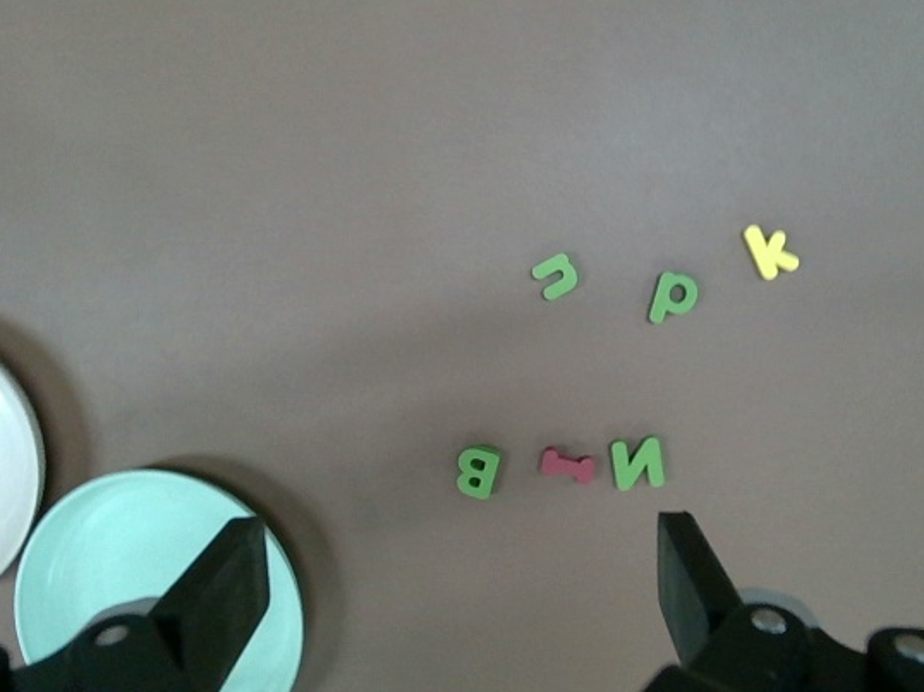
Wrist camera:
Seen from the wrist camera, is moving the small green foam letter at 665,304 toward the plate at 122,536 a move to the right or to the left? left
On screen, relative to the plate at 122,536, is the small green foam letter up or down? up
